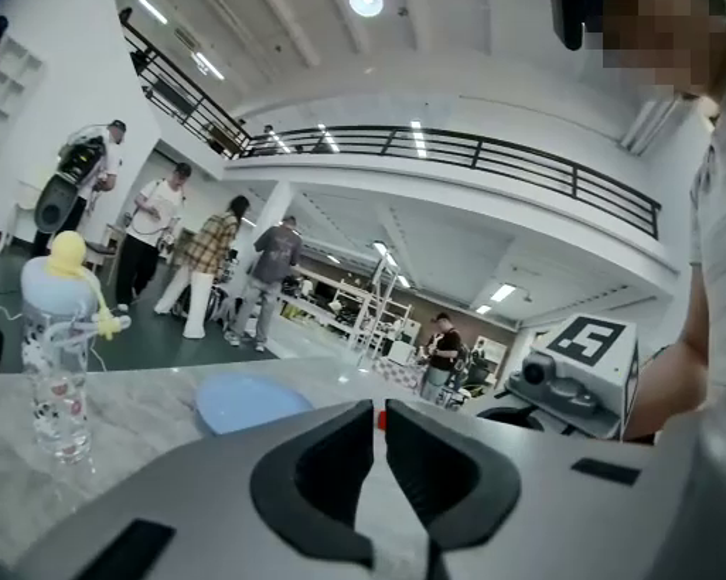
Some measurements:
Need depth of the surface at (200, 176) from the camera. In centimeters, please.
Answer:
That's 385.1 centimeters.
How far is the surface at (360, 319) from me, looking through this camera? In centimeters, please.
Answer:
Roughly 222.3 centimeters from the viewpoint.
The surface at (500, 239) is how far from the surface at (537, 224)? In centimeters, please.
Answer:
Somewhere around 100.4 centimeters.
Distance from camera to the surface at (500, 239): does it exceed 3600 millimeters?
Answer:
No
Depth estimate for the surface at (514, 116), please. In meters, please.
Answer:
About 2.267 meters.
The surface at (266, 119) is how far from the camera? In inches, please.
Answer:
The surface at (266, 119) sits about 174.4 inches away.
